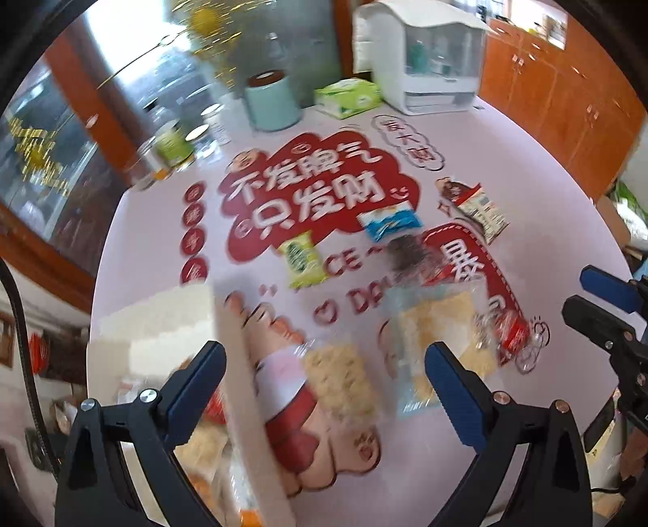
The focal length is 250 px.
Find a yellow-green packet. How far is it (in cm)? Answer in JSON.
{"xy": [307, 271], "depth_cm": 30.4}
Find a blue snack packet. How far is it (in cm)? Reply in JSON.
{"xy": [383, 222], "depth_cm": 31.8}
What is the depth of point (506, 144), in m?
0.397
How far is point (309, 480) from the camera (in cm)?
20.6
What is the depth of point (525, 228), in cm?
30.1
